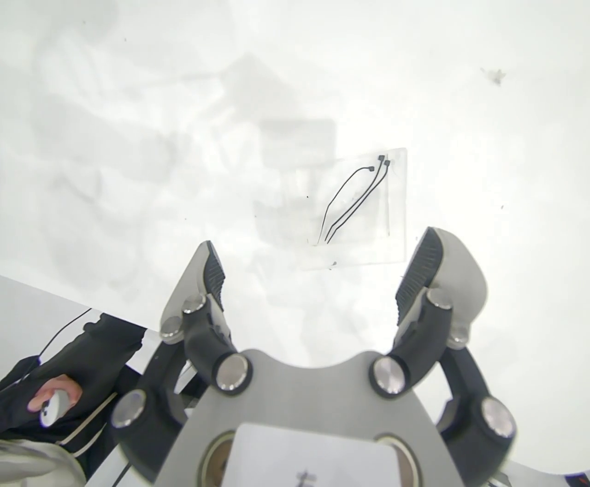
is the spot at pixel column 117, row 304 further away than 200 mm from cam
yes
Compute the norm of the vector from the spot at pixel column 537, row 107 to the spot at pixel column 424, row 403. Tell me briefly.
Somewhere around 374 mm.
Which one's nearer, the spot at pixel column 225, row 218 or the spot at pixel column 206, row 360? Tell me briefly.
Closer: the spot at pixel column 206, row 360
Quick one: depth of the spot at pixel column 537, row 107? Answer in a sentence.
It's roughly 162 mm from the lens.
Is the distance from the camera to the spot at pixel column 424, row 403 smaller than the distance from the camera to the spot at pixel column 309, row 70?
no
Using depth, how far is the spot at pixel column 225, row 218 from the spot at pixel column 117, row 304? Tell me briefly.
Somewhere around 211 mm.
